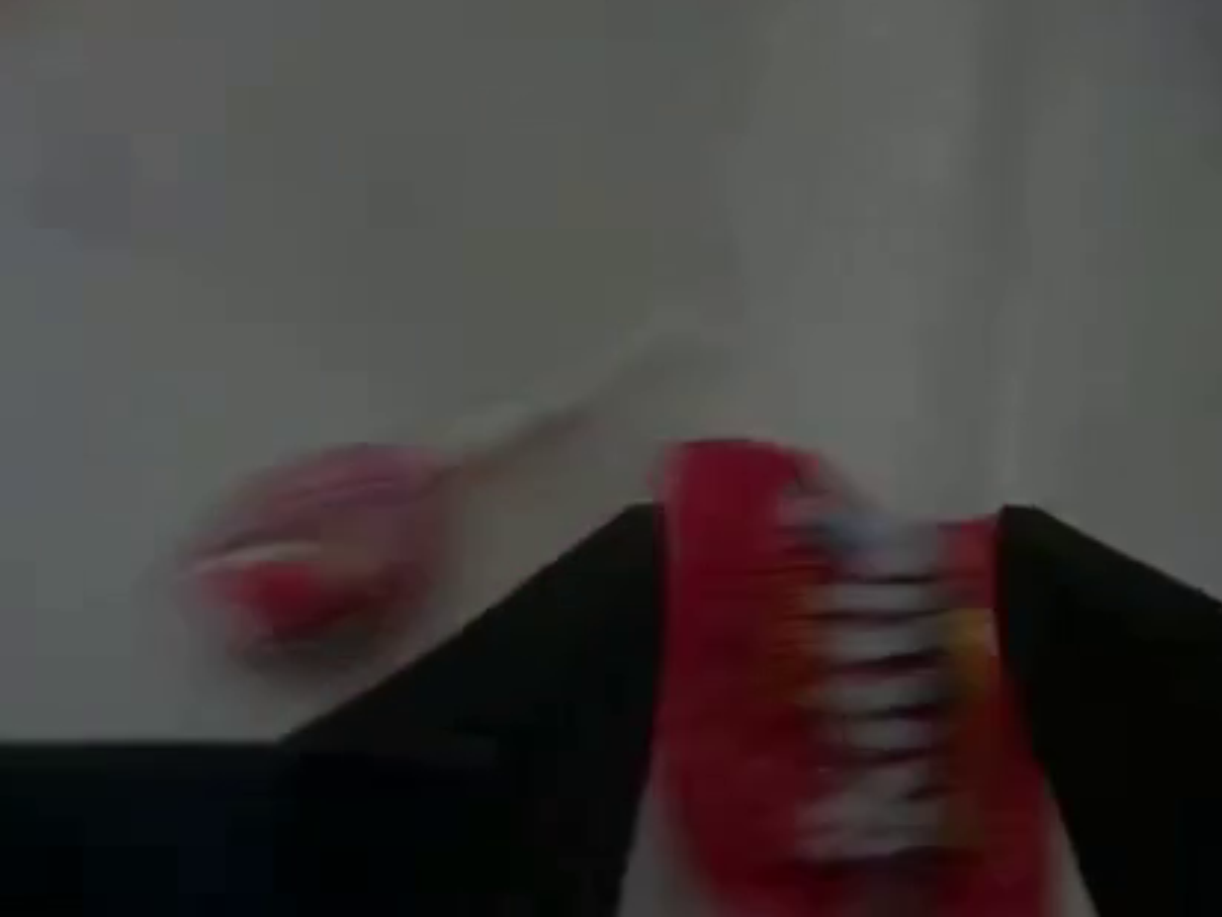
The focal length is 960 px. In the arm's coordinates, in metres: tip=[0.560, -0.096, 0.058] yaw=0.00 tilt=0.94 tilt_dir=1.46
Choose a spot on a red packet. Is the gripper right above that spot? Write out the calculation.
Red packet: at (834, 681)
Spot straight below the gripper: (819, 603)
Gap right in the picture ≈ 0.002 m
Gap up in the picture ≈ -0.009 m
Picture right, in the arm's axes = (cos(yaw), sin(yaw)) = (cos(0.00), sin(0.00)) = (1.000, 0.000)
Picture up, in the arm's axes = (-sin(yaw), cos(yaw)) = (0.000, 1.000)
Move = gap right × picture right + gap up × picture up = 0.002 × (1.000, 0.000) + (-0.009) × (0.000, 1.000) = (0.002, -0.009) m
Target = tip + move = (0.560, -0.096) + (0.002, -0.009) = (0.562, -0.105) m
Distance to move = √(0.002² + (-0.009)²) = 0.009 m
Lined up (within 0.02 m)? 0.009 < 0.02, so yes
